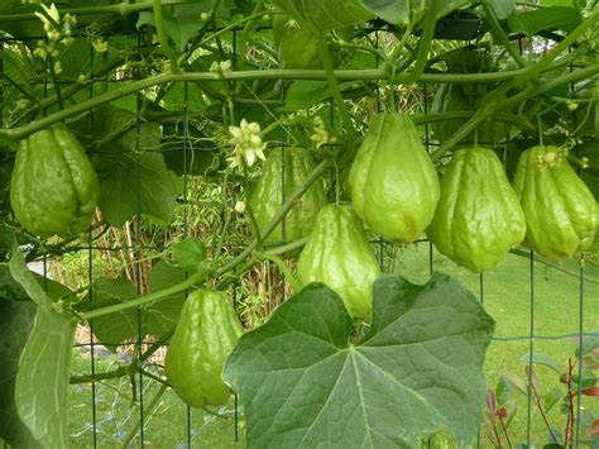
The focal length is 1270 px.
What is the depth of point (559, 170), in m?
1.436
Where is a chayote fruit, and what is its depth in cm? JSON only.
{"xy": [393, 180], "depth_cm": 126.2}
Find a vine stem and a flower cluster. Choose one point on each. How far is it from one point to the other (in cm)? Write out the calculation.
Vine stem: at (224, 267), depth ≈ 144.0 cm
Flower cluster: at (245, 143), depth ≈ 129.2 cm
Offset in the image plane ≈ 13.4 cm
Depth offset = 144.0 - 129.2 = 14.8 cm
Distance = sqrt(offset in the image plane^2 + depth offset^2) = sqrt(13.4^2 + 14.8^2) = 20.0 cm
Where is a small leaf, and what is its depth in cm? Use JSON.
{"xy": [133, 184], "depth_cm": 179.0}
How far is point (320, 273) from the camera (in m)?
1.297
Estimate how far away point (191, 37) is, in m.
1.466
